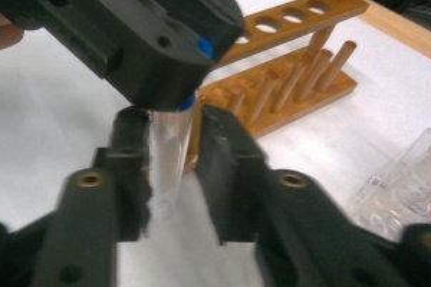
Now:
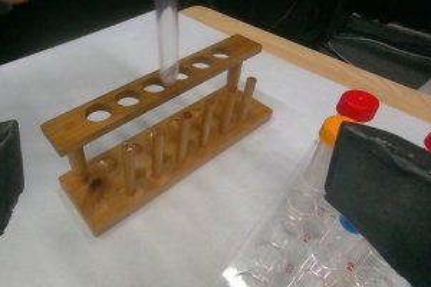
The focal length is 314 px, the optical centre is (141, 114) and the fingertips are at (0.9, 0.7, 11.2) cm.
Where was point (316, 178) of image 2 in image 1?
out of view
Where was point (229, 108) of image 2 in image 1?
[316, 73]
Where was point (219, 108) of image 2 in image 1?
[305, 72]
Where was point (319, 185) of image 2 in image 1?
out of view
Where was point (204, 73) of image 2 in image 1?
[295, 30]
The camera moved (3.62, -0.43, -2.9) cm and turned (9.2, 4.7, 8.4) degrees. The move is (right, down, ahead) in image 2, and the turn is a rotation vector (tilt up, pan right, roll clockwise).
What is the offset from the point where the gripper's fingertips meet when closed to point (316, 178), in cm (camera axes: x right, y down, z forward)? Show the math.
Same point in image 1: out of view, so can't triangulate
Depth by eye ≈ 20.8 cm
Right of the camera = (x - centre x) * depth / focal length = (316 - 141) * 20.8 / 314 = 11.6 cm
Down from the camera = (y - centre y) * depth / focal length = (178 - 114) * 20.8 / 314 = 4.2 cm
From the fingertips = (right, down, depth) - fingertips = (11.6, 4.2, 20.8) - (0.9, 0.7, 11.2) = (10.7, 3.5, 9.6) cm
Would closing now pinch that exact spot? no
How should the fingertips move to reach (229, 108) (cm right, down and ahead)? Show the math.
Same point in image 1: (316, 73)
Lens distortion: small
With the camera's turn undone = (316, 73) rotated by (-9.2, -4.7, -8.4) degrees = (278, 102)
Parallax in x = 278 - 229 = 49 px
Pixels from centre = 278 - 141 = 137 px
Depth = (focal length * move right - pixels from centre * move ahead) / parallax = (314 * 3.62 - 137 * (-2.9)) / 49 = (1136.68 - (-397.3)) / 49 = 1533.98 / 49 = 31.3 cm
Right of the camera = (x - centre x) * depth / focal length = (229 - 141) * 31.3 / 314 = 8.8 cm
Down from the camera = (y - centre y) * depth / focal length = (108 - 114) * 31.3 / 314 = -0.6 cm
From the fingertips = (right, down, depth) - fingertips = (8.8, -0.6, 31.3) - (0.9, 0.7, 11.2) = (7.9, -1.3, 20.1) cm
Would closing now pinch that exact spot? no
